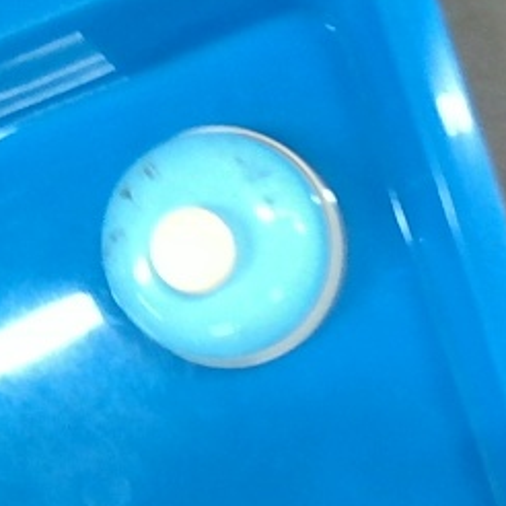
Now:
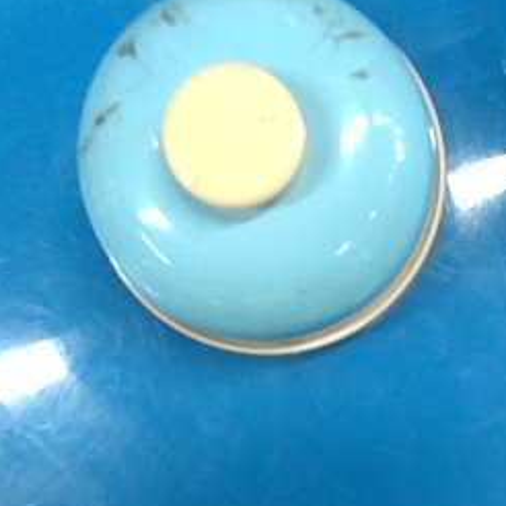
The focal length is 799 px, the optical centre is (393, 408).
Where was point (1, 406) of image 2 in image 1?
[66, 404]
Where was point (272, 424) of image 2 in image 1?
[245, 407]
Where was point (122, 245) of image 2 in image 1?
[134, 309]
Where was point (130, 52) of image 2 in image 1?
[127, 196]
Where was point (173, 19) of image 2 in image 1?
[152, 174]
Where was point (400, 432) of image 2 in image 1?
[330, 408]
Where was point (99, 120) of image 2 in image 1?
[113, 238]
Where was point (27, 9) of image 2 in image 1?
[59, 141]
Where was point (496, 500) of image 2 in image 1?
[397, 450]
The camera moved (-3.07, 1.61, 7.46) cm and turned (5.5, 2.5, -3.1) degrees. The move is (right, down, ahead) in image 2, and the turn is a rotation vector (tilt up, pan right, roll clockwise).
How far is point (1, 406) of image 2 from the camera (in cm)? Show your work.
In image 1: (66, 404)
Lens distortion: small
Without the rotation = (66, 404) rotated by (-5.5, -2.5, 3.1) degrees = (22, 462)
Parallax in y = 462 - 406 = 56 px
Pixels from centre = 462 - 408 = 54 px
Depth = (focal length × move down - pixels from centre × move ahead) / parallax = (799 × 1.61 - 54 × 7.46) / 56 = (1286.39 - 402.84) / 56 = 883.55 / 56 = 15.8 cm
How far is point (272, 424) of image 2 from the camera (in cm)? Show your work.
In image 1: (245, 407)
Lens distortion: small
Without the rotation = (245, 407) rotated by (-5.5, -2.5, 3.1) degrees = (206, 475)
Parallax in x = 206 - 272 = -66 px
Pixels from centre = 206 - 393 = -187 px
Depth = (focal length × move right - pixels from centre × move ahead) / parallax = (799 × (-3.07) - (-187) × 7.46) / (-66) = (-2452.93 - (-1395.02)) / (-66) = -1057.91 / (-66) = 16.0 cm
